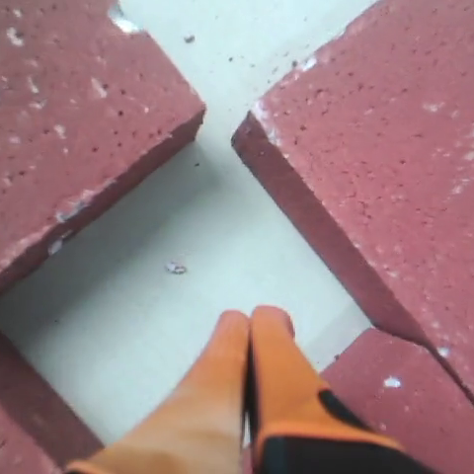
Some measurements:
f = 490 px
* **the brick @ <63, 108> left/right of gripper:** Left.
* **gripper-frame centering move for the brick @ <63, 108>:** Left by 6.1 cm and up by 4.9 cm.
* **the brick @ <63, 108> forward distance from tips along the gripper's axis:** 6.0 cm.
